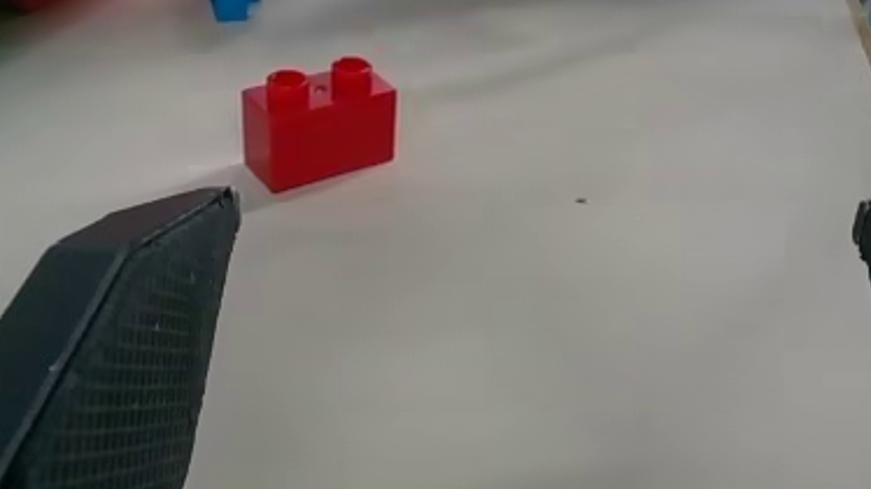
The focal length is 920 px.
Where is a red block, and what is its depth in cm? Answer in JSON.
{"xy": [313, 129], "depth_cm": 20.7}
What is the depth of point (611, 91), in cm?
26.5
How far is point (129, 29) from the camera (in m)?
0.276
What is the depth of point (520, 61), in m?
0.276
